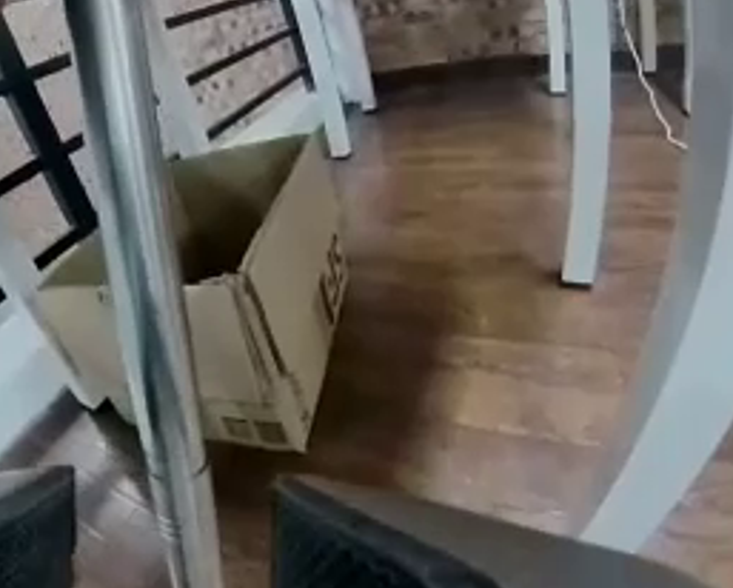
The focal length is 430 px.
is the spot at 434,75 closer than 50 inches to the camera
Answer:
No.
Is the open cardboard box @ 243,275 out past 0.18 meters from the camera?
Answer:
Yes.
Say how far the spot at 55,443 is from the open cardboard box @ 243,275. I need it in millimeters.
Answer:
roughly 515 millimeters
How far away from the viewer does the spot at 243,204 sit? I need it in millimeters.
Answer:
The depth is 782 millimeters.
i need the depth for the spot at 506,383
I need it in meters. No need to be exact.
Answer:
Around 0.64 meters.
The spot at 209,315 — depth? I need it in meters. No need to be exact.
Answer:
About 0.39 meters from the camera.
